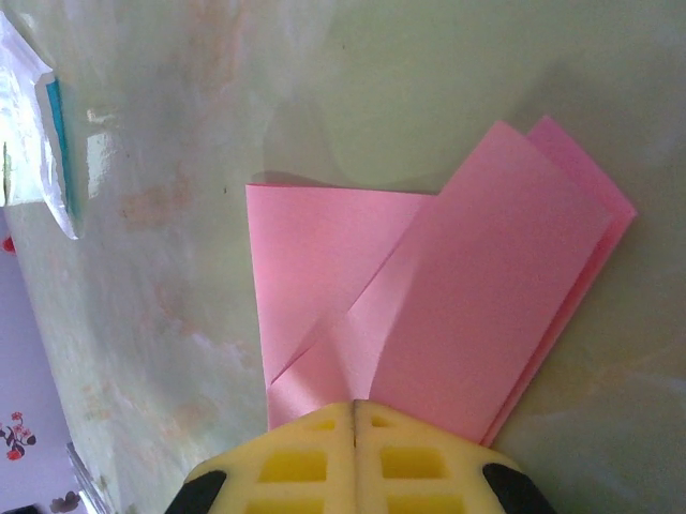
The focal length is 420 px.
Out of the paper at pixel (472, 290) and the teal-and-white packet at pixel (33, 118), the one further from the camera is the teal-and-white packet.
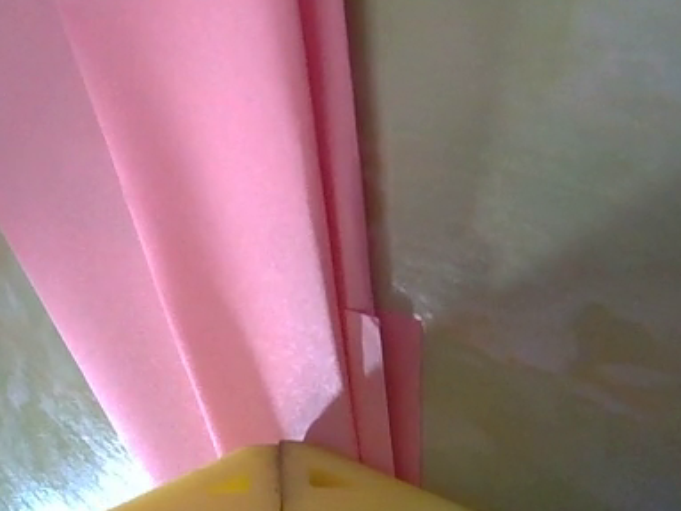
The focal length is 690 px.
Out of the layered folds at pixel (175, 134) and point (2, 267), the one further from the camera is point (2, 267).
